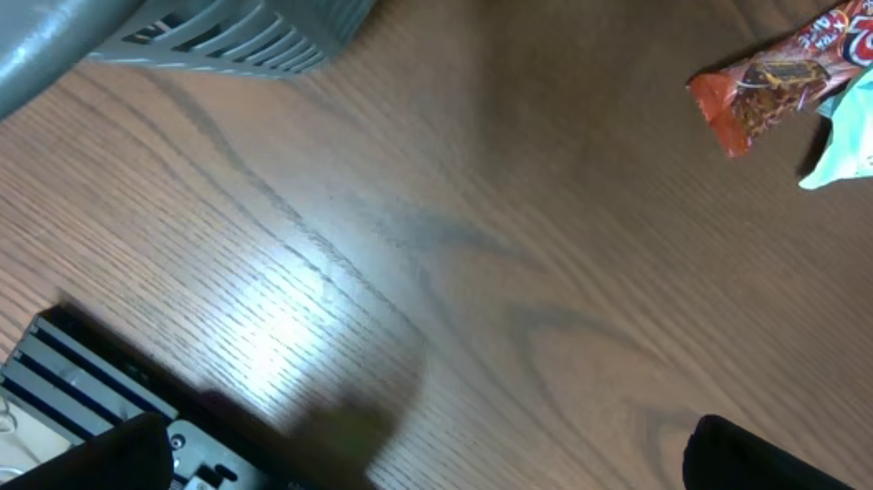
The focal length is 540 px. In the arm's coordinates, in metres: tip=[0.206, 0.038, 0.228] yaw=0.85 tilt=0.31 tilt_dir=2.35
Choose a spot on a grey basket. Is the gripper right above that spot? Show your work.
Grey basket: at (244, 15)
Where the gripper would land: (417, 254)
Error right in the picture ≈ -0.047 m
Error up in the picture ≈ 0.090 m
Picture right, in the arm's axes = (cos(yaw), sin(yaw)) = (cos(0.85), sin(0.85)) = (0.660, 0.751)
Picture up, in the arm's axes = (-sin(yaw), cos(yaw)) = (-0.751, 0.660)
Move = error right × picture right + error up × picture up = -0.047 × (0.660, 0.751) + 0.090 × (-0.751, 0.660) = (-0.099, 0.024) m
New position = tip + move = (0.206, 0.038) + (-0.099, 0.024) = (0.107, 0.062) m
Distance to move = √((-0.099)² + 0.024²) = 0.102 m
Lined up (within 0.02 m)? 0.102 ≥ 0.02, so no
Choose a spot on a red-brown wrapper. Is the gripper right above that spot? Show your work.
Red-brown wrapper: at (759, 90)
Where the gripper would land: (417, 254)
Error right in the picture ≈ 0.195 m
Error up in the picture ≈ 0.099 m
Picture right, in the arm's axes = (cos(yaw), sin(yaw)) = (cos(0.85), sin(0.85)) = (0.660, 0.751)
Picture up, in the arm's axes = (-sin(yaw), cos(yaw)) = (-0.751, 0.660)
Move = error right × picture right + error up × picture up = 0.195 × (0.660, 0.751) + 0.099 × (-0.751, 0.660) = (0.054, 0.212) m
New position = tip + move = (0.206, 0.038) + (0.054, 0.212) = (0.260, 0.250) m
Distance to move = √(0.054² + 0.212²) = 0.219 m
Lined up (within 0.02 m)? 0.219 ≥ 0.02, so no
